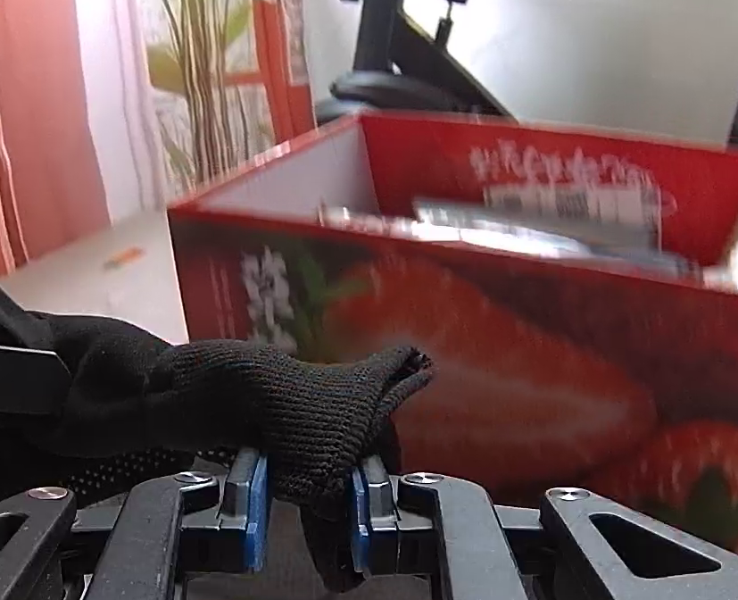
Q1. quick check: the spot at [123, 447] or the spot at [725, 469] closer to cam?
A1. The spot at [123, 447]

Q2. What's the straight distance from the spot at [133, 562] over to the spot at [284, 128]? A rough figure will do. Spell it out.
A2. Eighty-eight centimetres

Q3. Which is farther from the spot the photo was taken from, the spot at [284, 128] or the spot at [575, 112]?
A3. The spot at [575, 112]

